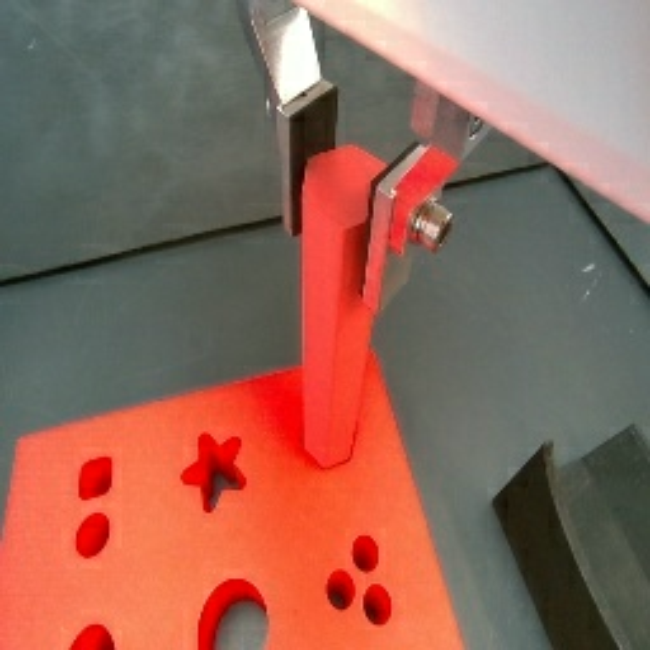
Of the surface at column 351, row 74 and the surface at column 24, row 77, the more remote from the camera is the surface at column 351, row 74.
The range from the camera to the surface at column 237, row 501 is 23 centimeters.
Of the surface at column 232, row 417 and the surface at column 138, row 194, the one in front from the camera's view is the surface at column 232, row 417.
